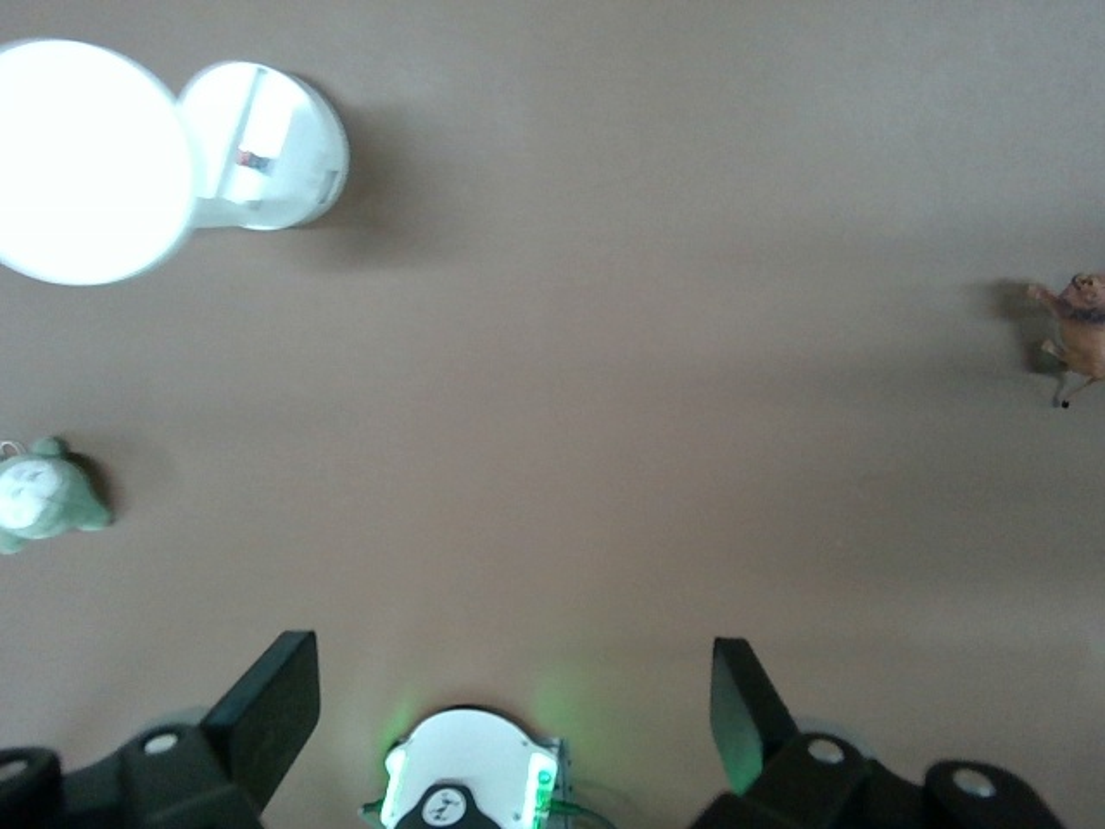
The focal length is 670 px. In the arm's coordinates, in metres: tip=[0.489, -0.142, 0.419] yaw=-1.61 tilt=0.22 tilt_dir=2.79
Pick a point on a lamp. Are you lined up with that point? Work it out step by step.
Lamp: at (116, 168)
Where the gripper would land: (578, 347)
Error right in the image ≈ -0.217 m
Error up in the image ≈ 0.137 m
Image right, in the arm's axes = (cos(yaw), sin(yaw)) = (cos(-1.61), sin(-1.61)) = (-0.039, -0.999)
Image up, in the arm's axes = (-sin(yaw), cos(yaw)) = (0.999, -0.039)
Move = error right · image right + error up · image up = -0.217 · (-0.039, -0.999) + 0.137 · (0.999, -0.039) = (0.145, 0.211) m
Target = tip + move = (0.489, -0.142) + (0.145, 0.211) = (0.634, 0.069) m
Length of the move = √(0.145² + 0.211²) = 0.256 m
Lined up (within 0.02 m)? 0.256 ≥ 0.02, so no
